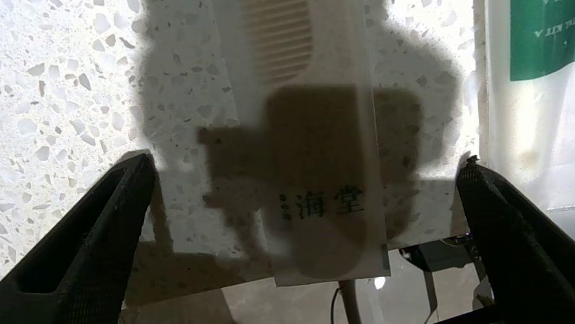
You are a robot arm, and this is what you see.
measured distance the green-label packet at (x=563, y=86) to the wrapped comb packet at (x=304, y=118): 6.7 cm.
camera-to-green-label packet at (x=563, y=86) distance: 11.1 cm.
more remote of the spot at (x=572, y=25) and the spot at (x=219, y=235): The spot at (x=219, y=235).
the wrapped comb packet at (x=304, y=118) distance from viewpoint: 12.4 cm.
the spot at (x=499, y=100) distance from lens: 11.4 cm.
